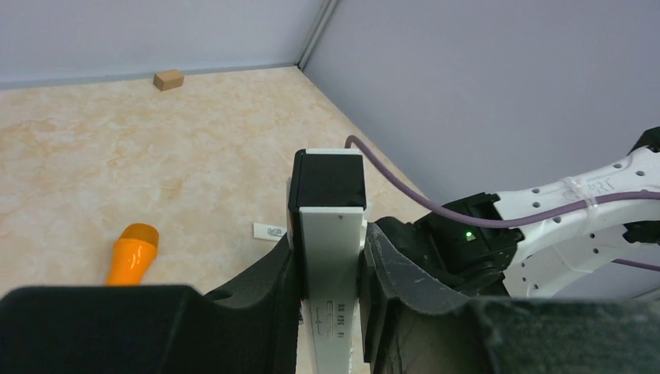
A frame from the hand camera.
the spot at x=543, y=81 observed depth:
71 centimeters
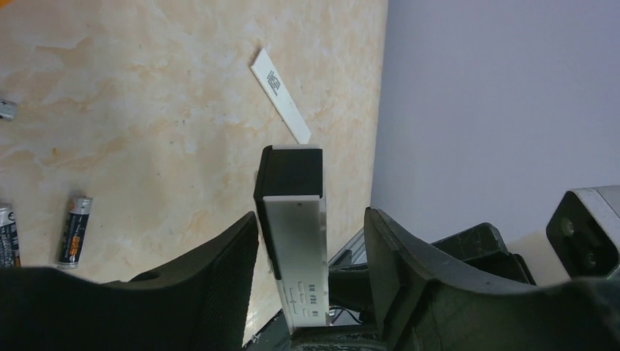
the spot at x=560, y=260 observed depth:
18 centimeters
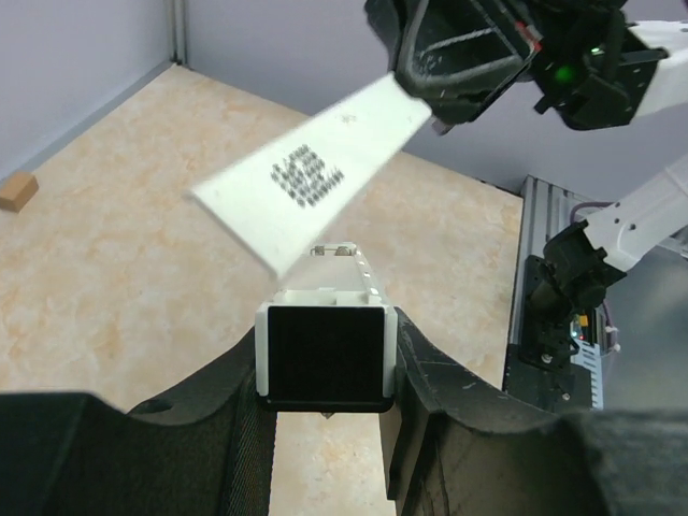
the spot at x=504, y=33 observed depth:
25 centimeters
